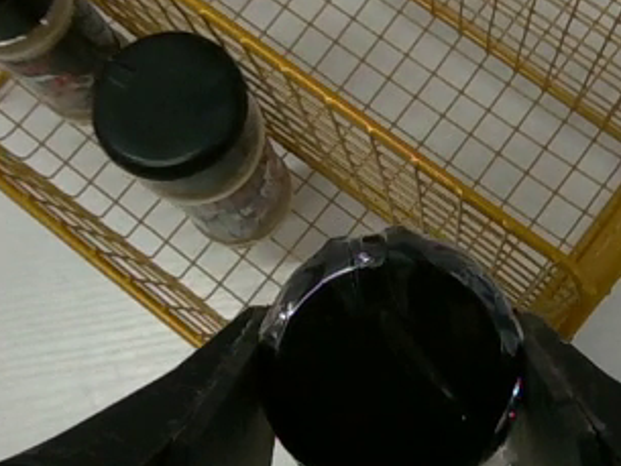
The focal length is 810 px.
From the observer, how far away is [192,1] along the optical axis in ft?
0.65

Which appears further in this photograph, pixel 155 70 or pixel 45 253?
pixel 45 253

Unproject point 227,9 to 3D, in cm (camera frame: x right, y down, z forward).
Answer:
(-3.7, -10.1, 36.3)

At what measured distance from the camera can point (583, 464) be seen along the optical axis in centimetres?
8.0

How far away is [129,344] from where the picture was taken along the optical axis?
348 mm

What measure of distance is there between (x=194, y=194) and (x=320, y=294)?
0.11m

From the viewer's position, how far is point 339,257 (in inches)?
4.85

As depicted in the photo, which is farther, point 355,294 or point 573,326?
point 573,326

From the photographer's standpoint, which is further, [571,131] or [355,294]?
[571,131]

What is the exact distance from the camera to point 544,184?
12.94 inches

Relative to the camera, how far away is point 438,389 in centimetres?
11.9

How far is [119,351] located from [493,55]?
203 millimetres

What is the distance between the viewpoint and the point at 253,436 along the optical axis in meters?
0.12

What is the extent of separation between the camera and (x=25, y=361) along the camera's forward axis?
0.35 m

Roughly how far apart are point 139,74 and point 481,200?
3.70 inches

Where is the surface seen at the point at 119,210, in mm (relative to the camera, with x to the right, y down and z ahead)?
(-82, -10, 358)

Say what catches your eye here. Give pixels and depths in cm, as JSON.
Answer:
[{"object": "black-capped jar", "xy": [396, 412], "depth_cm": 12.0}]

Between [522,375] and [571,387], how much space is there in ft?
0.07
